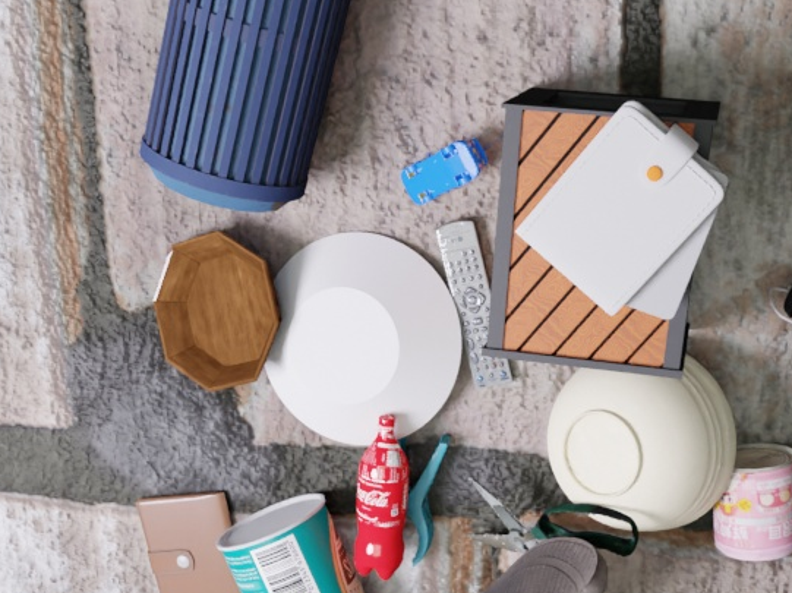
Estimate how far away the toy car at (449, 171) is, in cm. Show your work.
Edge pixels: (404, 191), (485, 149)
True size across the line of sight ~ 7.0 cm
Size in pixels = sqrt((485 - 404)**2 + (191 - 149)**2) = 91 px
Focal length ~ 1340 px
Depth = focal length * true size / size in pixels = 1340 * 7.0 / 91 = 103.1 cm
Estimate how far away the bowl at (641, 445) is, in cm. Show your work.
Edge pixels: (546, 442), (738, 442)
True size across the line of sight ~ 14.6 cm
Size in pixels = 738 - 546 = 192 px
Depth = focal length * true size / size in pixels = 1340 * 14.6 / 192 = 101.9 cm
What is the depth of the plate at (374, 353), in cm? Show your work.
Edge pixels: (362, 232), (362, 447)
True size across the line of sight ~ 17.3 cm
Size in pixels = 447 - 232 = 215 px
Depth = focal length * true size / size in pixels = 1340 * 17.3 / 215 = 107.8 cm
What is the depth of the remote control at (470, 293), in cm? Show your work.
Edge pixels: (453, 222), (494, 385)
True size across the line of sight ~ 13.4 cm
Size in pixels = sqrt((494 - 453)**2 + (385 - 222)**2) = 168 px
Depth = focal length * true size / size in pixels = 1340 * 13.4 / 168 = 106.9 cm
